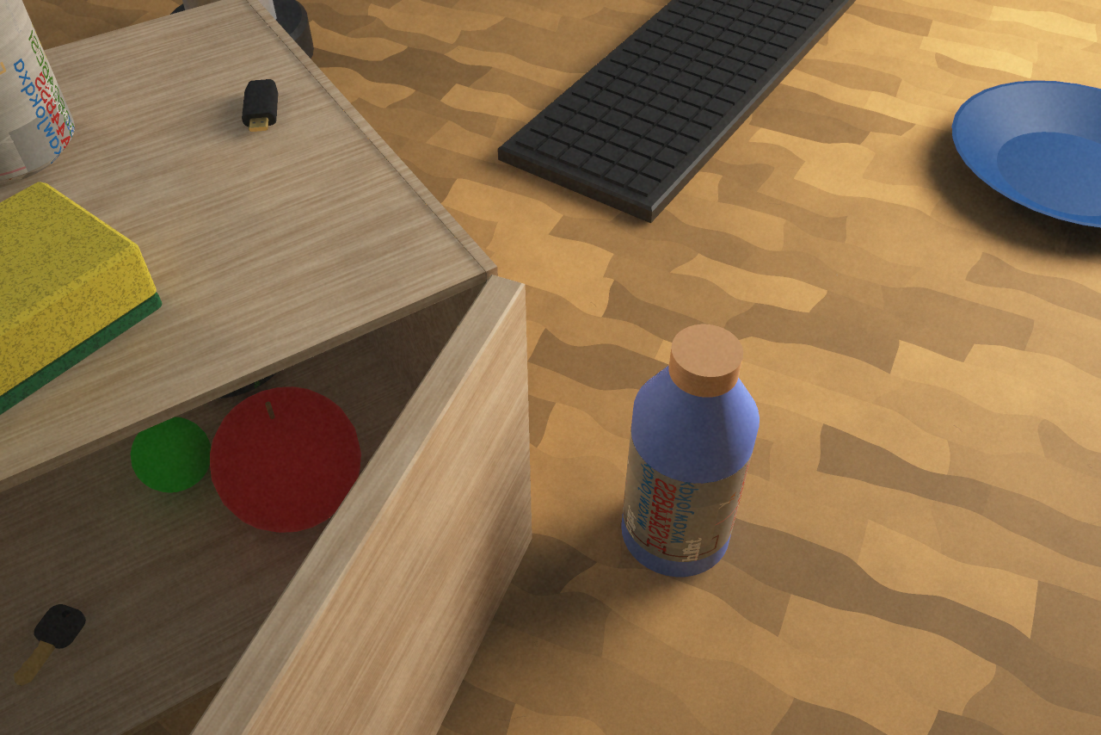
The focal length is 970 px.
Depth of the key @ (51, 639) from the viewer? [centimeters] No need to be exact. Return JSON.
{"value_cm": 46}
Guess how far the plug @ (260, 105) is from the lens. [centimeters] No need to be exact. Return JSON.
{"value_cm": 43}
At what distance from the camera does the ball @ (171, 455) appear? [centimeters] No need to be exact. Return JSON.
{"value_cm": 49}
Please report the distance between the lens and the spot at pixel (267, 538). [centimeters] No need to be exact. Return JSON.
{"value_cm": 50}
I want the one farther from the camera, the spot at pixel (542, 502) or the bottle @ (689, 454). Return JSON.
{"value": "spot at pixel (542, 502)"}
